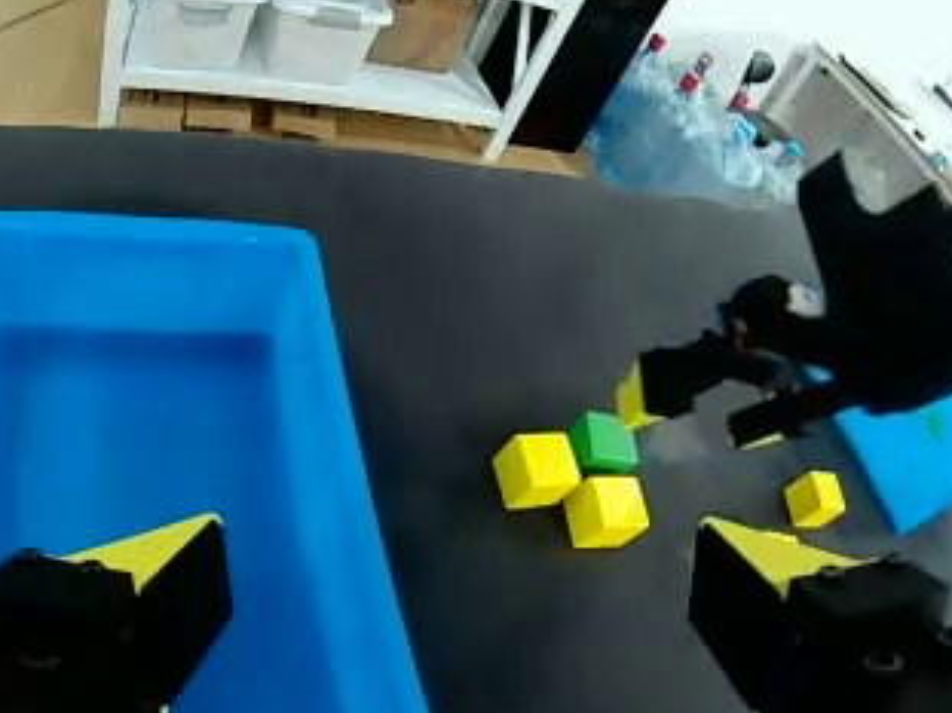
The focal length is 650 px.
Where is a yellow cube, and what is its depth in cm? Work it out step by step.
Pixel: (534, 463)
Endpoints: (498, 475), (574, 464)
Apparent span = sqrt((574 - 498)**2 + (475 - 464)**2) = 77 px
Physical span ~ 3.9 cm
Distance = focal length * physical span / apparent span = 650 * 3.9 / 77 = 32.9 cm
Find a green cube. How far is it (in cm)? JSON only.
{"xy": [601, 445], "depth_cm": 34.0}
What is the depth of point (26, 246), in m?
0.23
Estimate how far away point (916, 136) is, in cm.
183.8
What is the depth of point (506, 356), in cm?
39.5
